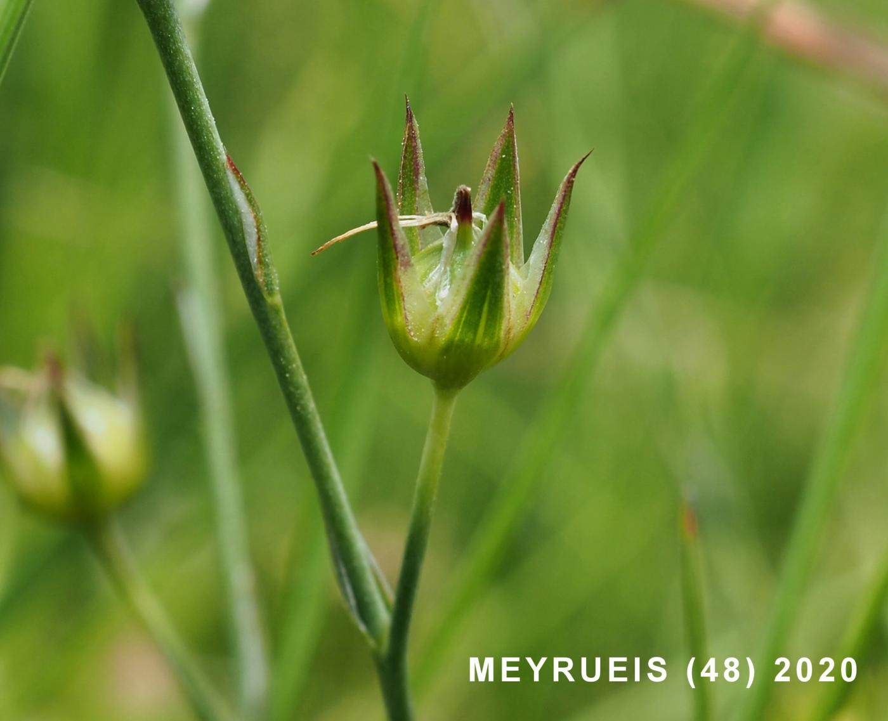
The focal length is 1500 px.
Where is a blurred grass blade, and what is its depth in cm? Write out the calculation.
Position in the image: (585, 359)
Endpoints: (421, 688), (750, 31)
Size in pixels = √((750 - 421)² + (688 - 31)²) = 735 px
True size ≈ 2.8 cm
Distance = focal length × true size / size in pixels = 1500 × 2.8 / 735 = 5.7 cm
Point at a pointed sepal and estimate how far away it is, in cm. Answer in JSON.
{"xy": [398, 274], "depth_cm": 3.8}
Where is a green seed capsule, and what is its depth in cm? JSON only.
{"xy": [460, 263], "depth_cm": 3.9}
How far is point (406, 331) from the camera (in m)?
0.038
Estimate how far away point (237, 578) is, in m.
0.056
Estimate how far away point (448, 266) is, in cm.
3.9
